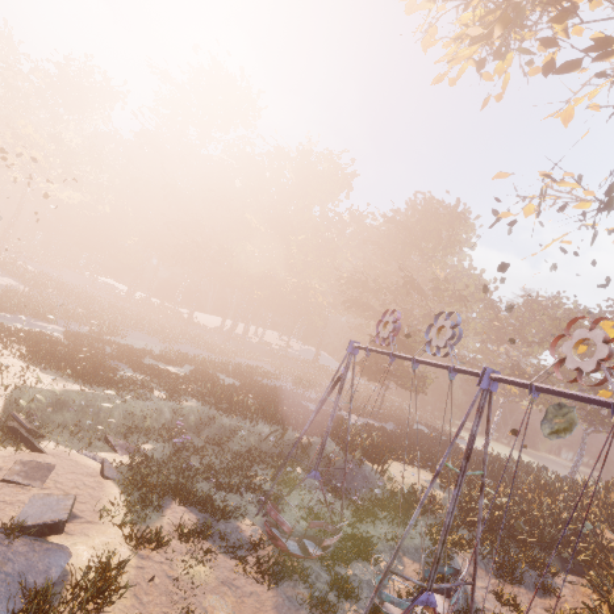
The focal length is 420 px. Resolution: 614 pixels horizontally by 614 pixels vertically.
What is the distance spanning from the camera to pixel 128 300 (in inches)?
2606

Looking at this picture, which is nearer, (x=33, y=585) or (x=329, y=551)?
(x=33, y=585)

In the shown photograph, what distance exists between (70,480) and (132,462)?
2165 mm

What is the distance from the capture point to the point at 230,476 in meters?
15.6

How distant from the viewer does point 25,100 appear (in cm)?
5337

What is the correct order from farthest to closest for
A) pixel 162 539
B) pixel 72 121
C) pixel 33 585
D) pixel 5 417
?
pixel 72 121
pixel 5 417
pixel 162 539
pixel 33 585

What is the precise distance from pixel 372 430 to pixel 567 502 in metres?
12.3

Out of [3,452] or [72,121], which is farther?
[72,121]

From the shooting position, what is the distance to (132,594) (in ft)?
26.1

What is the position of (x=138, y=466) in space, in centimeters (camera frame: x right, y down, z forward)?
(-553, 520, 1328)

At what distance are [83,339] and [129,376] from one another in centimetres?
1044

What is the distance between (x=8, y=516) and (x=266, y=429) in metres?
13.1

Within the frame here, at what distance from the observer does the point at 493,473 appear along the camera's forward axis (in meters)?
26.9

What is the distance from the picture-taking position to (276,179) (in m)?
63.8

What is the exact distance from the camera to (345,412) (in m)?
37.8

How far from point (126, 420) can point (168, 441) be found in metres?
2.06

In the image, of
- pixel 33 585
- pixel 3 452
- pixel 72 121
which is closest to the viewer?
pixel 33 585

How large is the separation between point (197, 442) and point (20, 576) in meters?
10.9

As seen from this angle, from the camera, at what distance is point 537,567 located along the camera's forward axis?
50.9 ft

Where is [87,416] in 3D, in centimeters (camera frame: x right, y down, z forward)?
(-860, 426, 1580)

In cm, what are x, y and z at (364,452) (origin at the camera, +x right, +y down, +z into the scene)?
(269, 697, 2000)

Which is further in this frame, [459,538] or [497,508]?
[497,508]

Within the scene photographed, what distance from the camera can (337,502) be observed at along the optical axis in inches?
658
